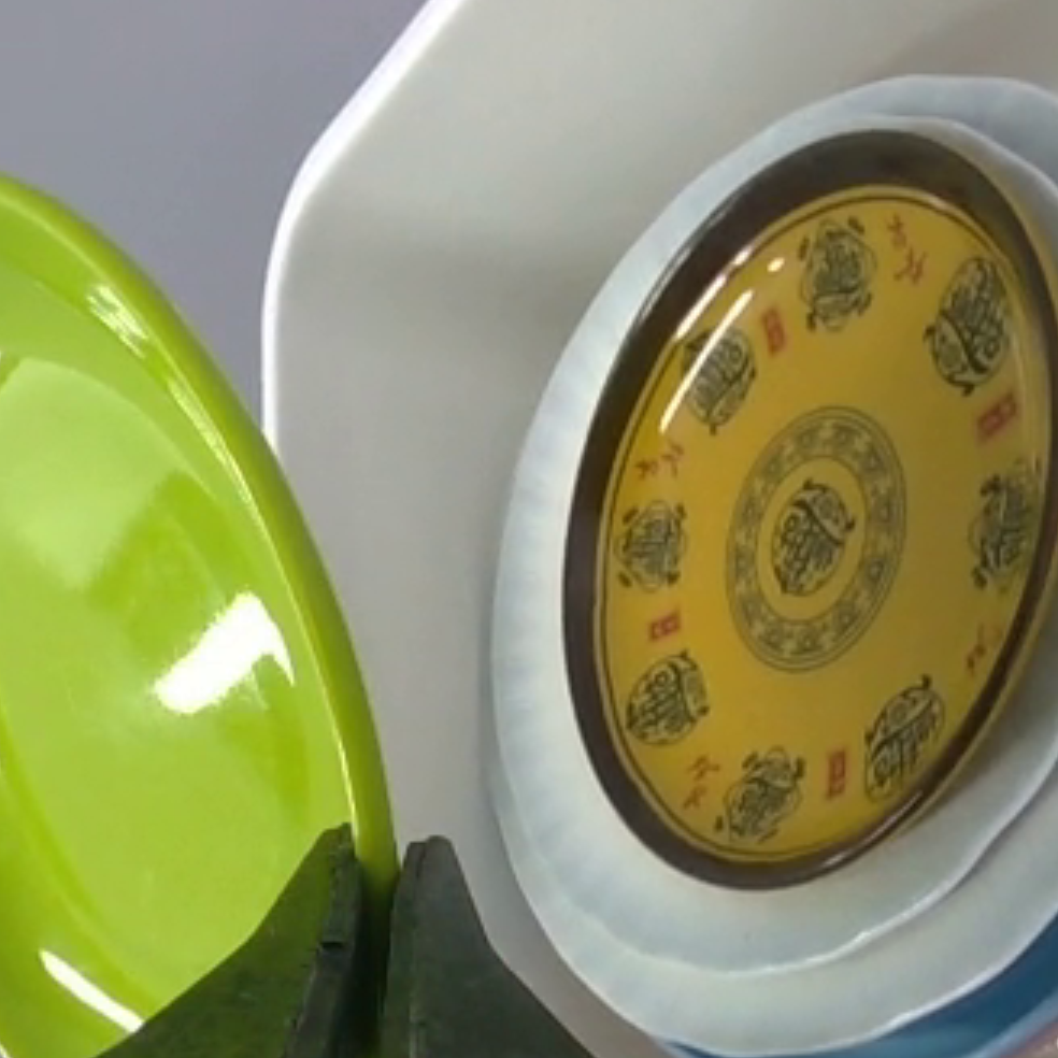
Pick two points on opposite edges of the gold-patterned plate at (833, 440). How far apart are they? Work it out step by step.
True size ≈ 15.0 cm
Edges: (715, 882), (922, 136)
Size in pixels = √((922 - 715)² + (882 - 136)²) = 774 px
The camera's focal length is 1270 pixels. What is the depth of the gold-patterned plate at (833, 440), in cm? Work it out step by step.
Depth = focal length × true size / size in pixels = 1270 × 15.0 / 774 = 24.6 cm
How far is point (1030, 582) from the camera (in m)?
0.208
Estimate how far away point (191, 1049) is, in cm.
8.3
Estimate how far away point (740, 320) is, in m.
0.287
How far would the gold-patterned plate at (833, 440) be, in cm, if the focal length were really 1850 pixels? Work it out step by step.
Depth = focal length × true size / size in pixels = 1850 × 15.0 / 774 = 35.9 cm
